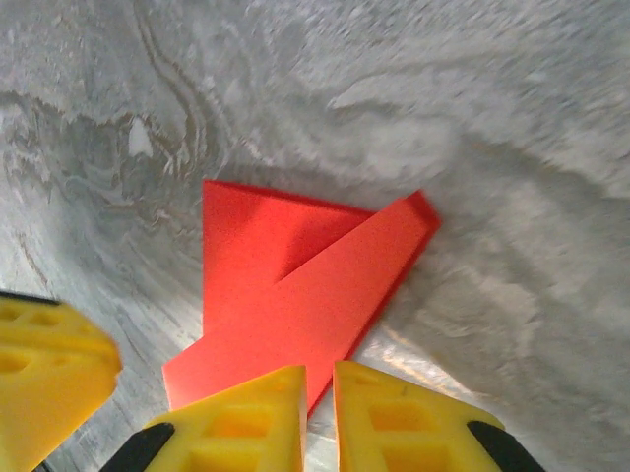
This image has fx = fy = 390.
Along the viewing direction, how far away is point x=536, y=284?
3.3 inches

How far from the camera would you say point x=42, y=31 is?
9.0 inches

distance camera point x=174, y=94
6.1 inches

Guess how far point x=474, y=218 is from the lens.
3.5 inches

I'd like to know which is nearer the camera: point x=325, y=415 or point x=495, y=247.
Point x=495, y=247

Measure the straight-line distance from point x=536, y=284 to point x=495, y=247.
0.5 inches

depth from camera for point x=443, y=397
2.8 inches

